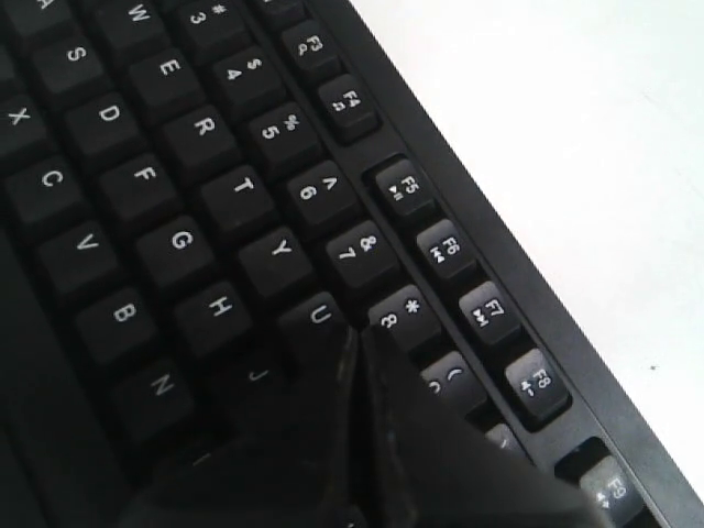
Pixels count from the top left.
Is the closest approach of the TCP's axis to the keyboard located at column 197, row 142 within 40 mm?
Nope
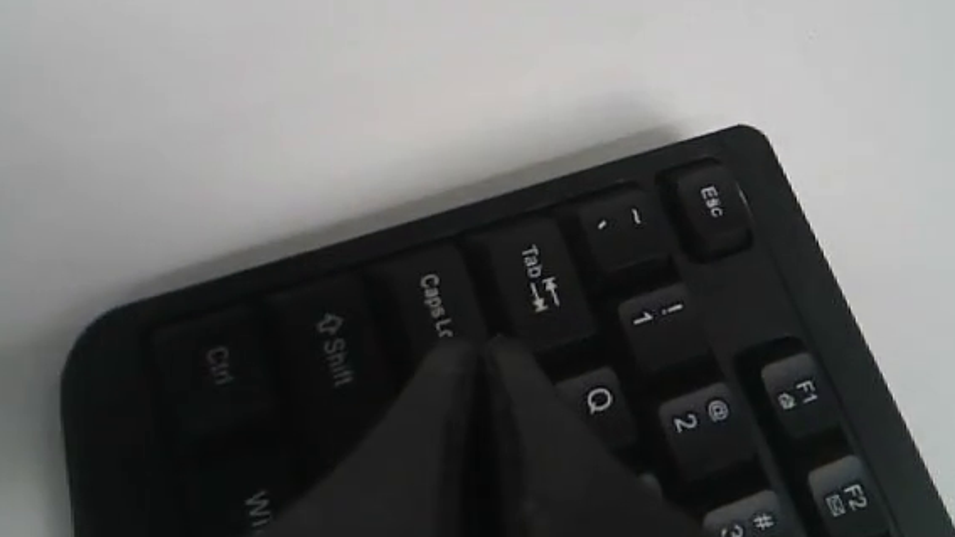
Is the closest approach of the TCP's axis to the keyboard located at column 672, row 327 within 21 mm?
Nope
